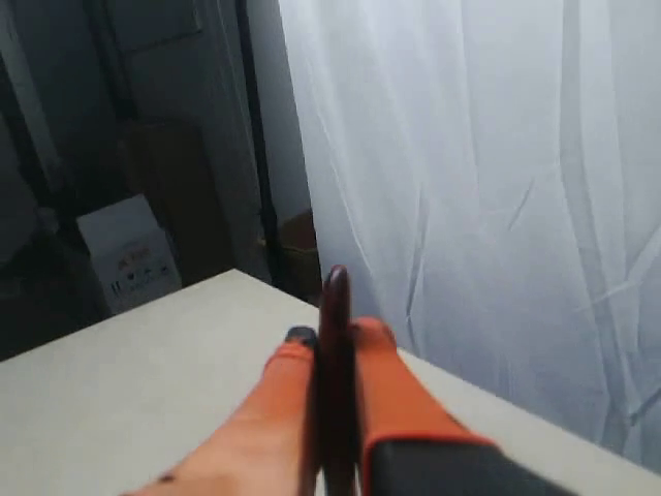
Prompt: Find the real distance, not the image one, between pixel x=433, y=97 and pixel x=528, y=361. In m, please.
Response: approx 0.32 metres

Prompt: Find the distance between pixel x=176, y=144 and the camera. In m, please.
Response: 1.64 metres from the camera.

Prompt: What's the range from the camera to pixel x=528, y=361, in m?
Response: Maybe 0.57 metres.

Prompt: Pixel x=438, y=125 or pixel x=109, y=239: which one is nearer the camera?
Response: Pixel x=438, y=125 is closest.

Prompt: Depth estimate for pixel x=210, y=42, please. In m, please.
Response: Somewhere near 1.53 metres.

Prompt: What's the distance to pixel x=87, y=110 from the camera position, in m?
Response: Roughly 2.16 metres.

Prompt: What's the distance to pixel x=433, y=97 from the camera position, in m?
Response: Looks like 0.58 metres.

